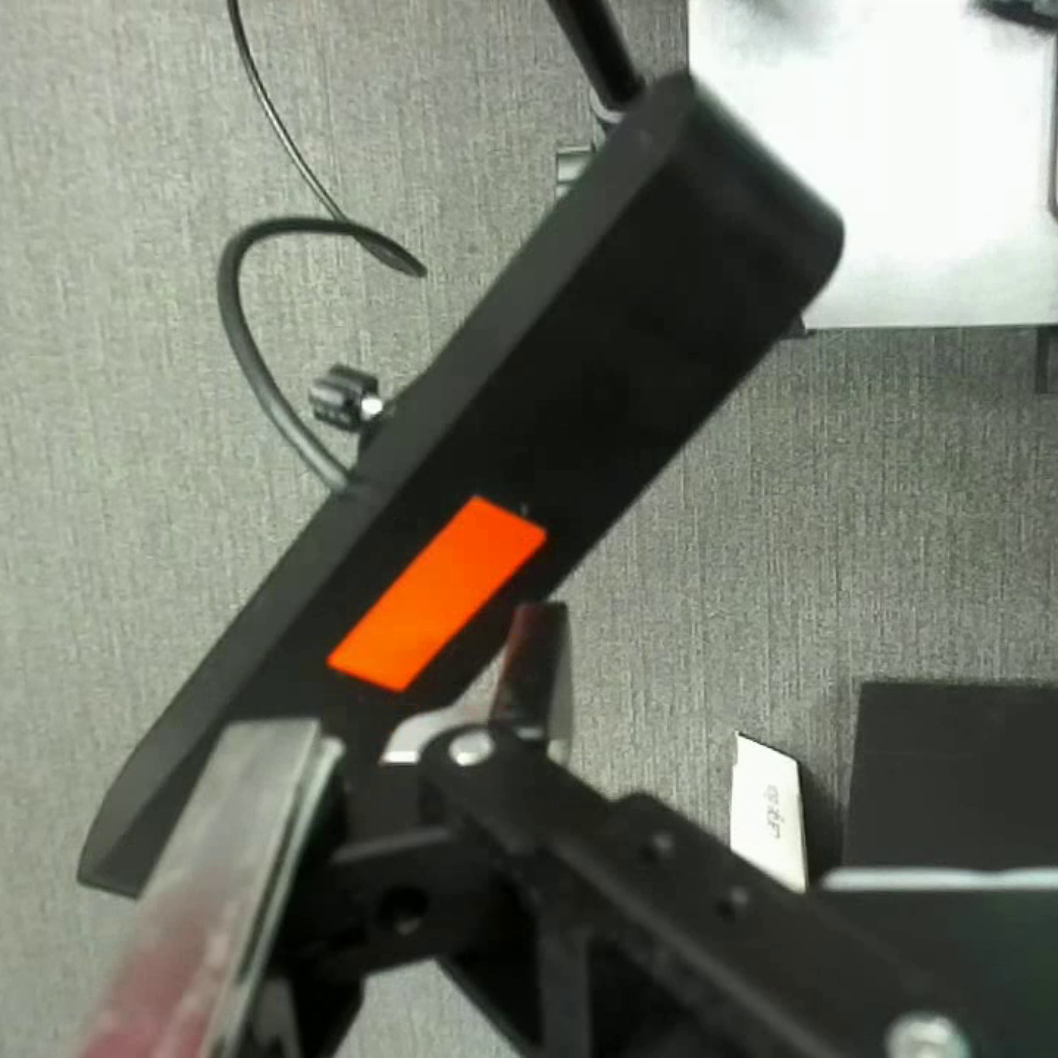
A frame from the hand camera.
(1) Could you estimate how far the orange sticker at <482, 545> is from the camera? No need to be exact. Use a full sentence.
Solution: The camera is separated from the orange sticker at <482, 545> by 7 in.
